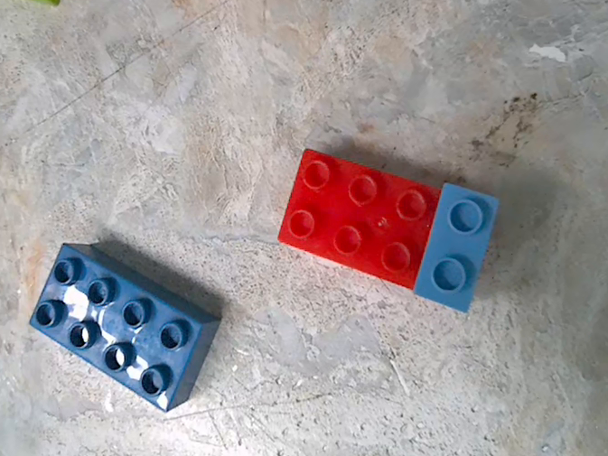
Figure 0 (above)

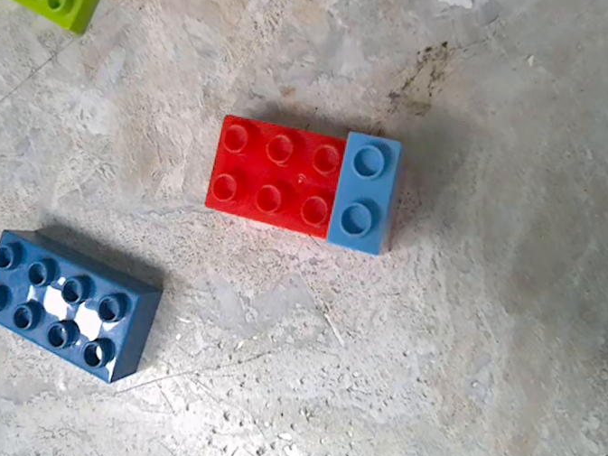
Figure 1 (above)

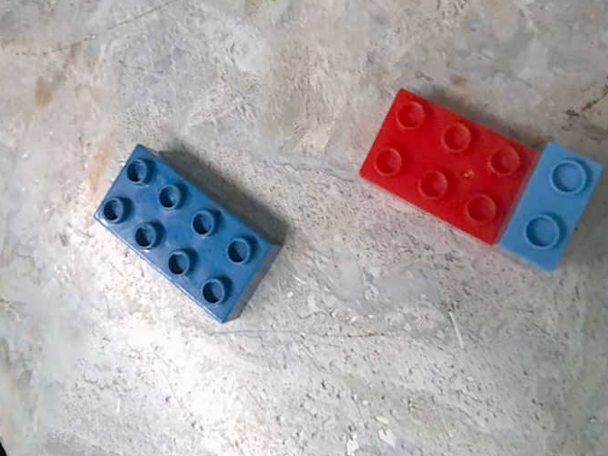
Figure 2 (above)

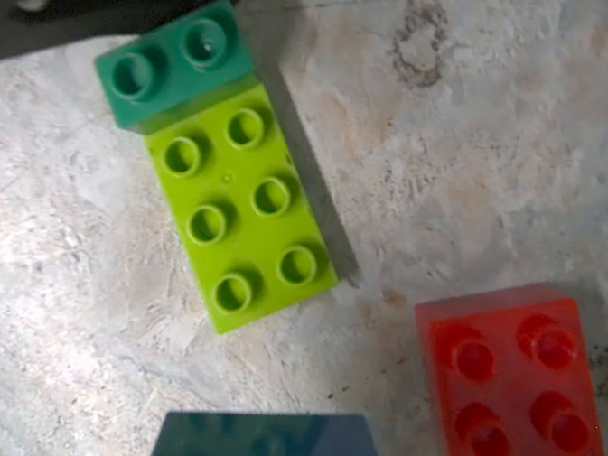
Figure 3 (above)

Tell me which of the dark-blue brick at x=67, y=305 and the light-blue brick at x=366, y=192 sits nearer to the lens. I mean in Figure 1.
The light-blue brick
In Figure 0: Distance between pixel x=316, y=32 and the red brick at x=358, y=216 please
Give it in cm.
6.8 cm
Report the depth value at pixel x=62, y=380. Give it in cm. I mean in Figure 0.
23.6 cm
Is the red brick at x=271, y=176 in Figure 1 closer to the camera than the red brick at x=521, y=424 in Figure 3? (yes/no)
No
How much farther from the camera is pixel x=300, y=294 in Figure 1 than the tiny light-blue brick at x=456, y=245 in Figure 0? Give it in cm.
4.2 cm
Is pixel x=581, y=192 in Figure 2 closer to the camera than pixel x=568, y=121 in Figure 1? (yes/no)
Yes
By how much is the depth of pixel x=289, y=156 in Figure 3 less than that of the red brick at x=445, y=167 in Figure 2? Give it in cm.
5.2 cm
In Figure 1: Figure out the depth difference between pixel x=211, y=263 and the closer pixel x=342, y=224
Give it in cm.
4.8 cm
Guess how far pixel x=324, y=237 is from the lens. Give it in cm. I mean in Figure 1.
19.8 cm
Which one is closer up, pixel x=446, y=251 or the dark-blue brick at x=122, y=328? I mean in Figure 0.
Pixel x=446, y=251
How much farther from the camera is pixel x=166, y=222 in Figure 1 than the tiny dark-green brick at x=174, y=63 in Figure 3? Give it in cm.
10.4 cm
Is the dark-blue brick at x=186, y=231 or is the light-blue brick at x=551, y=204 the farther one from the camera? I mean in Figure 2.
The dark-blue brick
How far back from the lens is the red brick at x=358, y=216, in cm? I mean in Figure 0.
20.0 cm
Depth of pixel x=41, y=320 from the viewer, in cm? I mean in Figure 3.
15.1 cm
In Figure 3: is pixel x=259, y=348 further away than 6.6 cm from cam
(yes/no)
Yes
